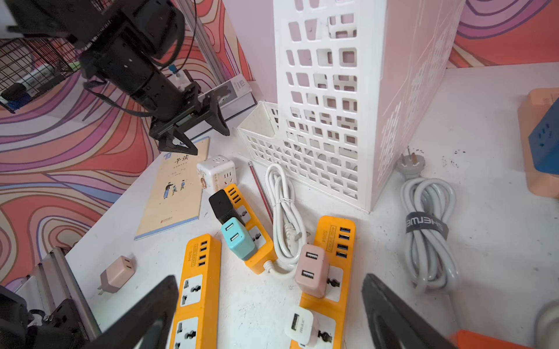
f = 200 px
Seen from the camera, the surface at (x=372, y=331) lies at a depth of 9 centimeters.
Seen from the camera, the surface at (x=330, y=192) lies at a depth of 33 centimeters.
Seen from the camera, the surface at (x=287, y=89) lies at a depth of 23 centimeters.
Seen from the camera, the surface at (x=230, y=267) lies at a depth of 31 centimeters.
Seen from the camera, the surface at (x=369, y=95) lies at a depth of 17 centimeters.
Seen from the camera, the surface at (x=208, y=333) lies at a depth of 25 centimeters.
